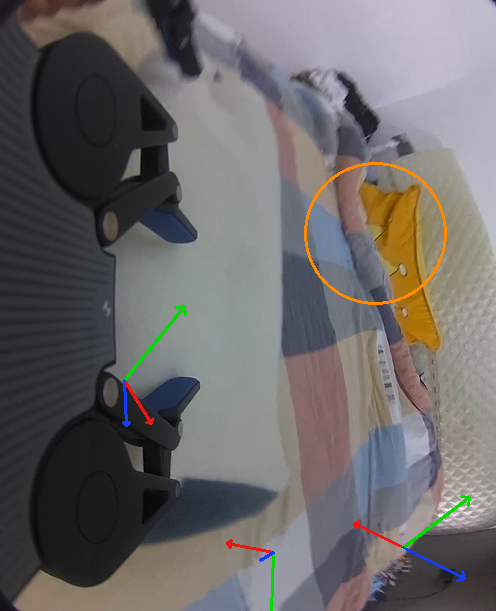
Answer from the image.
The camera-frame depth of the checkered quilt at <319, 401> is 0.44 m.
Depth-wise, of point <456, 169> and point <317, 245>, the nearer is point <317, 245>.
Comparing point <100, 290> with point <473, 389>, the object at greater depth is point <473, 389>.
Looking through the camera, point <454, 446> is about 0.86 m away.
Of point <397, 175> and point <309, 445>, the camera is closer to point <309, 445>.
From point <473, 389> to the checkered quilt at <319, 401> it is 0.89 m.
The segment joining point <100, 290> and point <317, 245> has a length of 0.56 m.
